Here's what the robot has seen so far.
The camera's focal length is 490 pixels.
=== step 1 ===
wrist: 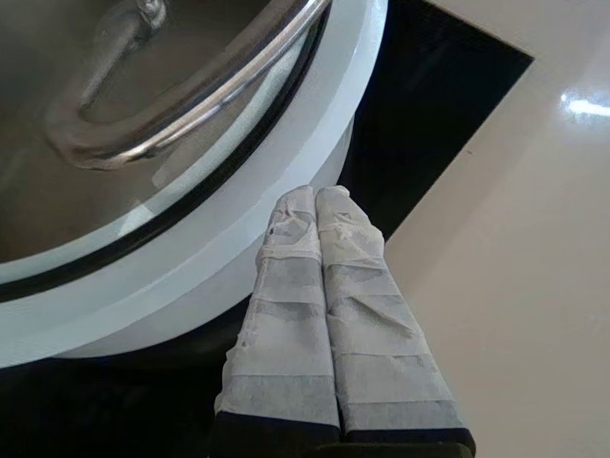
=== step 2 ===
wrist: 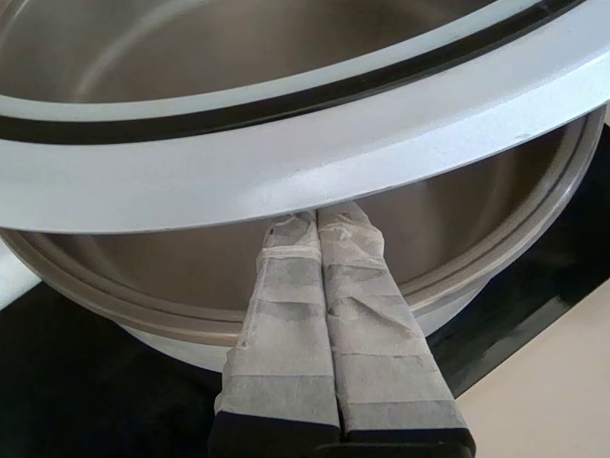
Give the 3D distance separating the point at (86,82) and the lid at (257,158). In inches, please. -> 10.9
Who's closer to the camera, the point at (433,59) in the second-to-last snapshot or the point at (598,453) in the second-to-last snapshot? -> point at (598,453) in the second-to-last snapshot
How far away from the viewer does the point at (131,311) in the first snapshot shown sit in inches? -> 6.3
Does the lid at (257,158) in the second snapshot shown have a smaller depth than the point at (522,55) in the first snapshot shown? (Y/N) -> Y
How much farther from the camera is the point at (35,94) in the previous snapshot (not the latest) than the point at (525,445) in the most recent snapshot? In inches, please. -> 2.3
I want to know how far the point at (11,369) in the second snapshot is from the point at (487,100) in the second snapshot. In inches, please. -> 11.9
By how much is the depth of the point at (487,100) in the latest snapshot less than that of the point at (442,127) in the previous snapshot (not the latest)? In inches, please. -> 8.2
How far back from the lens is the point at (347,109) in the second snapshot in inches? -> 4.0
